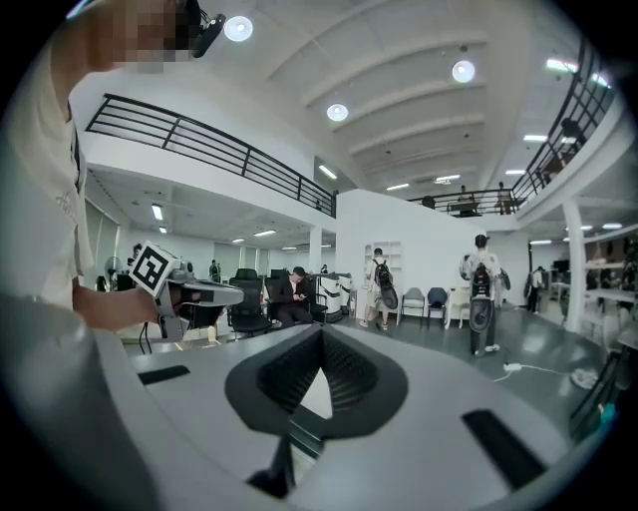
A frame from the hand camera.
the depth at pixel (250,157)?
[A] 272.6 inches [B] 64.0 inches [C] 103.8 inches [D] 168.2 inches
[C]
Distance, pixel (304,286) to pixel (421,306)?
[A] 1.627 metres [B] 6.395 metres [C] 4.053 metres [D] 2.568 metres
[D]
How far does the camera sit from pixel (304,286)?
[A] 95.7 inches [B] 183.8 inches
[A]
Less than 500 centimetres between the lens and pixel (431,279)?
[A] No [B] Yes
[B]
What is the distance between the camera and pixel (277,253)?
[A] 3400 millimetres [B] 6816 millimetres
[B]
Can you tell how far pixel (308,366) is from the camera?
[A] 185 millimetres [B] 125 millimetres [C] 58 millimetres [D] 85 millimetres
[D]
